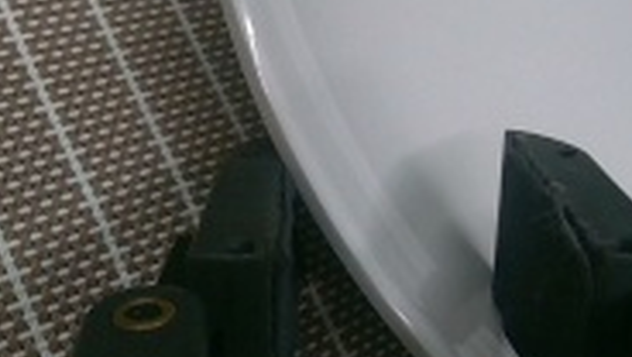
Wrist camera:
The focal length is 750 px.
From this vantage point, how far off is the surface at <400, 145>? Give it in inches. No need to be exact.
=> About 4 inches.
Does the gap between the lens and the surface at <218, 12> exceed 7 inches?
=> no
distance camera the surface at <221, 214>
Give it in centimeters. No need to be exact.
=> 8 centimeters or so.
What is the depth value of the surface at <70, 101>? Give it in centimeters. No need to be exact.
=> Its depth is about 11 centimeters.
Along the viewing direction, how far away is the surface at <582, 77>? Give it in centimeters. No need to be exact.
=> Roughly 15 centimeters.
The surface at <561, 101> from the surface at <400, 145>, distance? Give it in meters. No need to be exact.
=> About 0.05 meters, straight-line.
